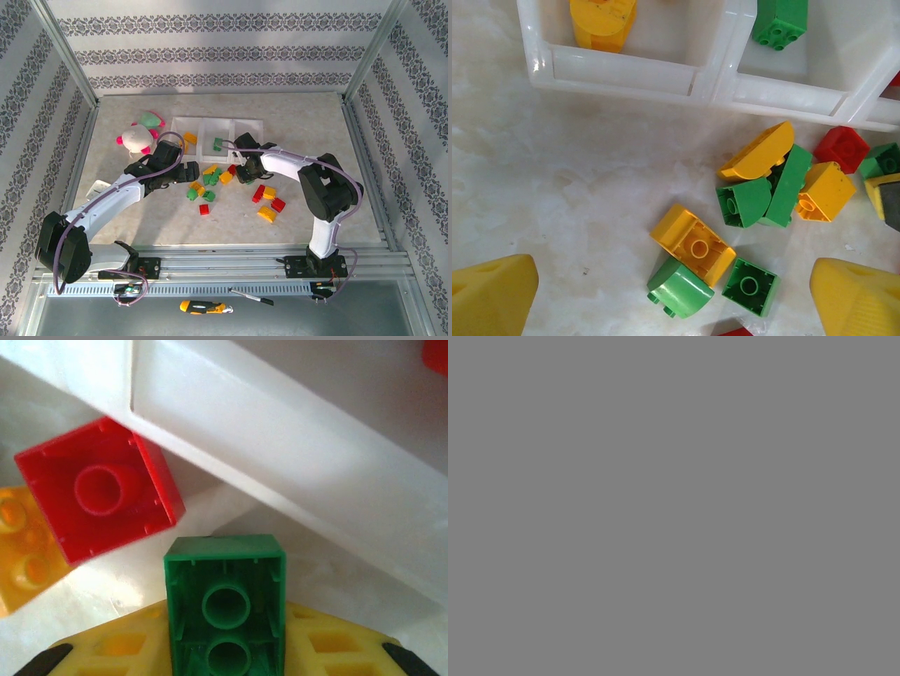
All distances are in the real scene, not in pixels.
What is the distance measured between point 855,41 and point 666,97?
155mm

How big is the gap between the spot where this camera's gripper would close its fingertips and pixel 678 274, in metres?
0.095

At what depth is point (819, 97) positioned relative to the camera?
210 millimetres

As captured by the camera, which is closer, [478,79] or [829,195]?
[478,79]

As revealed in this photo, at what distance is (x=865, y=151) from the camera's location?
0.785ft

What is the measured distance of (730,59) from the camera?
17.8 centimetres

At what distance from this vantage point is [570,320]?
19.1cm

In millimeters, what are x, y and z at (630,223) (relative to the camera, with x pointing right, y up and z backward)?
(-31, -40, -208)

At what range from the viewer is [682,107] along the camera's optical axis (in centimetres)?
22.9

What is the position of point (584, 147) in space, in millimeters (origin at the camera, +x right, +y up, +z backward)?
(-65, 17, -206)

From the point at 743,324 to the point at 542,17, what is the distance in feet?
0.844

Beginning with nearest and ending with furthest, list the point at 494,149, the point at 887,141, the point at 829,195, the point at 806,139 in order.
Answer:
the point at 494,149, the point at 829,195, the point at 806,139, the point at 887,141

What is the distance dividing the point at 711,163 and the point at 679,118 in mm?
46

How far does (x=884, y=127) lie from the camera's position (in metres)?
0.236

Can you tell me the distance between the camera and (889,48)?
186mm

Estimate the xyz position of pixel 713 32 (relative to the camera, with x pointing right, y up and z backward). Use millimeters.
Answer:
(26, 84, -167)

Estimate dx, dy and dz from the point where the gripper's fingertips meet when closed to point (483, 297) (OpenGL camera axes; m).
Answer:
(-0.049, 0.002, 0.024)

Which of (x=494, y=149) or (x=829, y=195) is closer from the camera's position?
(x=494, y=149)

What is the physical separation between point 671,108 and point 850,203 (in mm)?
191

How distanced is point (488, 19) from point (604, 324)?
237 millimetres

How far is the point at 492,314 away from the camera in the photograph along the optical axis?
73 mm

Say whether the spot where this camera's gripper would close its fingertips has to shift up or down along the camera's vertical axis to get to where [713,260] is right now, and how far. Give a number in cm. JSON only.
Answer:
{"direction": "down", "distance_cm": 3.1}

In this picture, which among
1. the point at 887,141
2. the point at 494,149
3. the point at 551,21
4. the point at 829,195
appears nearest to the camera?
the point at 551,21

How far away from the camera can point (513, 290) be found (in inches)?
3.22

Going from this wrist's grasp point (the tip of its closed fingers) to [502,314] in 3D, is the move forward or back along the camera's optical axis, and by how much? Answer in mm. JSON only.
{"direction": "back", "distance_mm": 17}

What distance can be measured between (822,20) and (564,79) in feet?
0.751

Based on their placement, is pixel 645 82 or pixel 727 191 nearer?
pixel 645 82
